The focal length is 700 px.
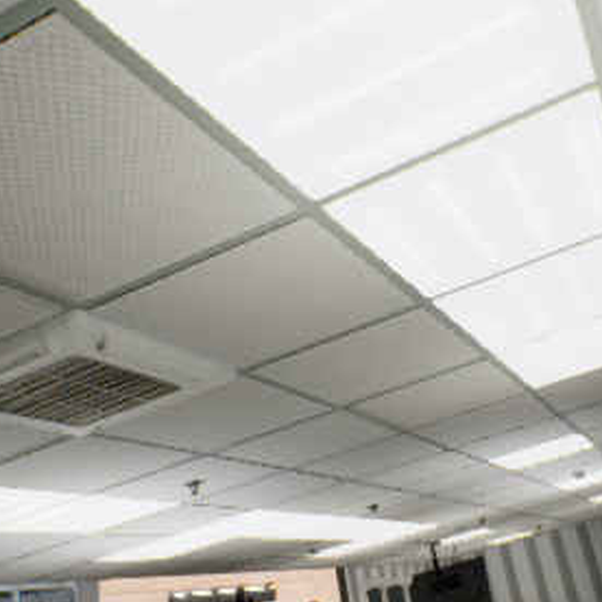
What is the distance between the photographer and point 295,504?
6.93m

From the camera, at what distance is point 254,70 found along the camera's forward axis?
1774 mm

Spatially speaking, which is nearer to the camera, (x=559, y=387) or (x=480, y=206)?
(x=480, y=206)

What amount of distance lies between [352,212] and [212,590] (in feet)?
30.3

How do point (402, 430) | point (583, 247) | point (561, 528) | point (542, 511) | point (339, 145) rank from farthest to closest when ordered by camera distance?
point (561, 528), point (542, 511), point (402, 430), point (583, 247), point (339, 145)

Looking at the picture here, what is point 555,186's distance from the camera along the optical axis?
94.0 inches

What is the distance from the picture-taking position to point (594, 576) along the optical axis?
15314mm

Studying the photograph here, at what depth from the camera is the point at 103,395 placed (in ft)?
11.2

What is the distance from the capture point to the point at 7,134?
74.8 inches

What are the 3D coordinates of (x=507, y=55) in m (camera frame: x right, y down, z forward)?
(0.55, -0.65, 1.79)

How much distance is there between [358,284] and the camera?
288cm

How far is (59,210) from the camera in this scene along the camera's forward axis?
2.20 m

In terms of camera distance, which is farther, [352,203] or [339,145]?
[352,203]

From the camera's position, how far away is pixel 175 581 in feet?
32.5

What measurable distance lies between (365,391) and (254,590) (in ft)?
26.6

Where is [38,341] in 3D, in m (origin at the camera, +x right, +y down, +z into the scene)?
(-0.95, 0.16, 2.87)

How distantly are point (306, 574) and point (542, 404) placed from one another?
867 centimetres

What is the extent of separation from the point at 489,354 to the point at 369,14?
2.66 metres

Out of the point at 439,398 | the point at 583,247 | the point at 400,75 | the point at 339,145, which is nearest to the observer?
the point at 400,75

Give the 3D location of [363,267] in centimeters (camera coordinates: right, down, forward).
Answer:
(26, -13, 275)

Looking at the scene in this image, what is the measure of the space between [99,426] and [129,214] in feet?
5.99

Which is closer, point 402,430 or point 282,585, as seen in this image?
point 402,430

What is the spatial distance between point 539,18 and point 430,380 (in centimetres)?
274
